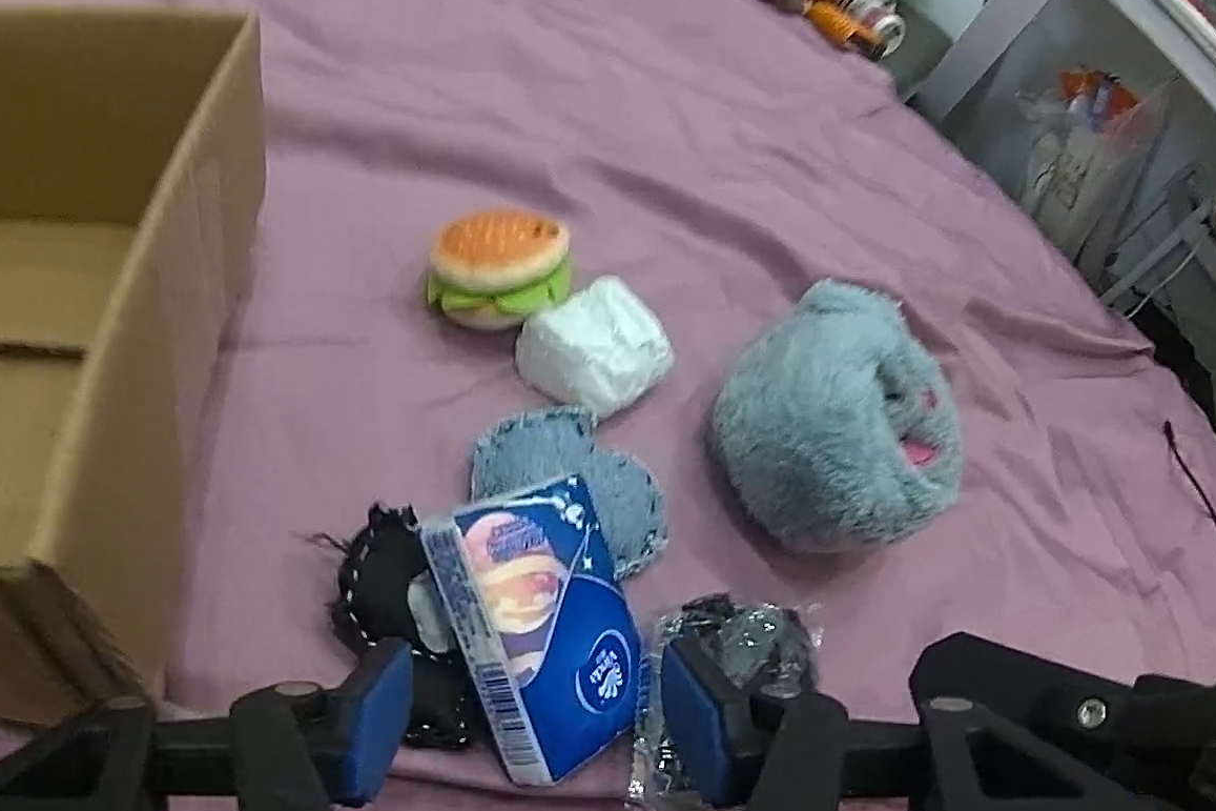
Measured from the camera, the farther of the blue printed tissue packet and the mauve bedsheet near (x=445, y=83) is the mauve bedsheet.
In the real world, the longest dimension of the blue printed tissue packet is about 0.067 meters.
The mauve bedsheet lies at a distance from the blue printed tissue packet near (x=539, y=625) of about 0.270 meters.
